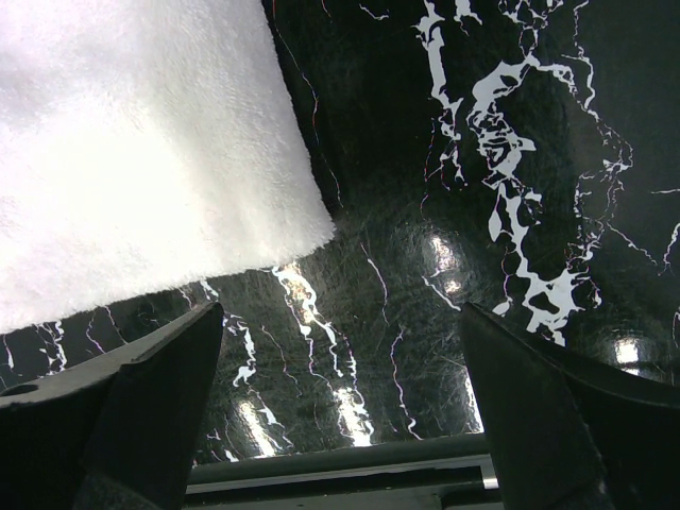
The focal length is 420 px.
Query: Which has the larger distance to the camera, the point at column 70, row 95 or the point at column 500, row 375?
Result: the point at column 70, row 95
Query: Depth reading at the point at column 496, row 23 (centimeters)?
Result: ~17.9 centimetres
Query: In this picture, how far from the camera is the point at column 582, row 181 (centimeters)?
Result: ~20.0 centimetres
Query: Now find how far the point at column 496, row 23 is from the point at column 500, row 375. Give it in centimeters.
Result: ~15.1 centimetres
Query: How far is the point at column 294, row 330 from me, looking through this camera (centimeters)?
Result: ~25.8 centimetres
